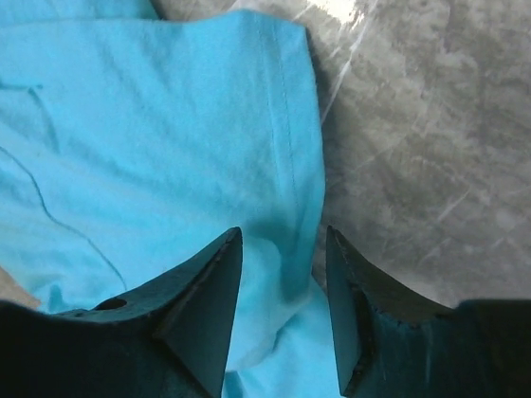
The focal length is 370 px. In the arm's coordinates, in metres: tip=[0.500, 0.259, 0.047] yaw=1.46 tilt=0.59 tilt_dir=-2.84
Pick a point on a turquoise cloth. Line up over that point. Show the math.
Turquoise cloth: at (146, 135)
Where the gripper would land: (289, 226)
Gap right in the image ≈ -0.063 m
Gap up in the image ≈ 0.036 m
Image right, in the arm's axes = (cos(yaw), sin(yaw)) = (cos(1.46), sin(1.46)) = (0.111, 0.994)
Image up, in the arm's axes = (-sin(yaw), cos(yaw)) = (-0.994, 0.111)
Move = gap right * image right + gap up * image up = -0.063 * (0.111, 0.994) + 0.036 * (-0.994, 0.111) = (-0.043, -0.059) m
Target = tip + move = (0.500, 0.259) + (-0.043, -0.059) = (0.457, 0.200) m
Distance to move = sqrt((-0.043)^2 + (-0.059)^2) = 0.073 m
Already lined up (within 0.02 m)? 0.073 >= 0.02, so no
